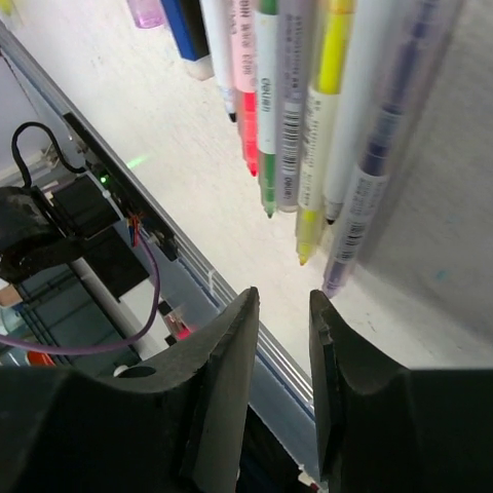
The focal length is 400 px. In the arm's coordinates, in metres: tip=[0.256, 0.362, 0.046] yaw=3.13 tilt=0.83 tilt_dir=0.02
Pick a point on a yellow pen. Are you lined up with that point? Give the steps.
Yellow pen: pixel (326, 57)
Spot straight below the gripper: (324, 266)
Gap right in the picture ~ -0.003 m
Gap up in the picture ~ 0.083 m
Picture right, in the arm's axes = (cos(yaw), sin(yaw)) = (cos(3.13), sin(3.13)) = (-1.000, 0.012)
Picture up, in the arm's axes = (-sin(yaw), cos(yaw)) = (-0.012, -1.000)
Move = gap right * picture right + gap up * picture up = -0.003 * (-1.000, 0.012) + 0.083 * (-0.012, -1.000) = (0.002, -0.083) m
New position = tip + move = (0.256, 0.362) + (0.002, -0.083) = (0.258, 0.279) m
Distance to move = sqrt(0.002**2 + (-0.083)**2) = 0.083 m
Lined up (within 0.02 m)? 0.083 >= 0.02, so no
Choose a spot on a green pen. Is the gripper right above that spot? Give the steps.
Green pen: pixel (264, 130)
Spot straight below the gripper: (324, 266)
Gap right in the picture ~ -0.029 m
Gap up in the picture ~ 0.049 m
Picture right, in the arm's axes = (cos(yaw), sin(yaw)) = (cos(3.13), sin(3.13)) = (-1.000, 0.012)
Picture up, in the arm's axes = (-sin(yaw), cos(yaw)) = (-0.012, -1.000)
Move = gap right * picture right + gap up * picture up = -0.029 * (-1.000, 0.012) + 0.049 * (-0.012, -1.000) = (0.028, -0.049) m
New position = tip + move = (0.256, 0.362) + (0.028, -0.049) = (0.284, 0.313) m
Distance to move = sqrt(0.028**2 + (-0.049)**2) = 0.056 m
Lined up (within 0.02 m)? 0.056 >= 0.02, so no
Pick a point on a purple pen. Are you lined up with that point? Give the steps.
Purple pen: pixel (419, 40)
Spot straight below the gripper: (324, 266)
Gap right in the picture ~ 0.019 m
Gap up in the picture ~ 0.093 m
Picture right, in the arm's axes = (cos(yaw), sin(yaw)) = (cos(3.13), sin(3.13)) = (-1.000, 0.012)
Picture up, in the arm's axes = (-sin(yaw), cos(yaw)) = (-0.012, -1.000)
Move = gap right * picture right + gap up * picture up = 0.019 * (-1.000, 0.012) + 0.093 * (-0.012, -1.000) = (-0.020, -0.093) m
New position = tip + move = (0.256, 0.362) + (-0.020, -0.093) = (0.236, 0.269) m
Distance to move = sqrt((-0.020)**2 + (-0.093)**2) = 0.095 m
Lined up (within 0.02 m)? 0.095 >= 0.02, so no
